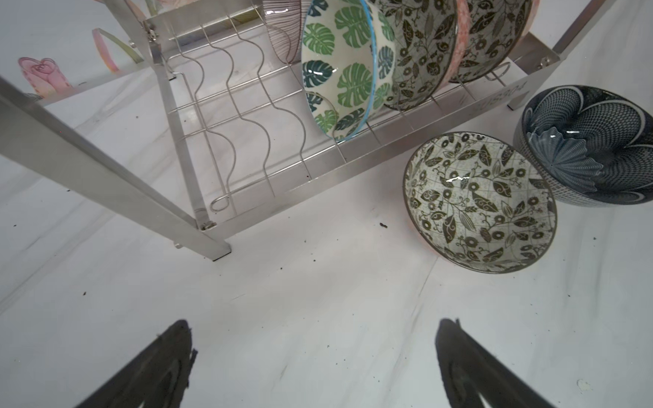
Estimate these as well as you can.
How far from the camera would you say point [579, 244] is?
around 25.3 cm
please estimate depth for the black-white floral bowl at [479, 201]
around 25.4 cm
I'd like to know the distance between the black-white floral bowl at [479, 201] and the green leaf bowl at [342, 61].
around 19.6 cm
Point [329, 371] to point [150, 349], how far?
around 17.8 cm
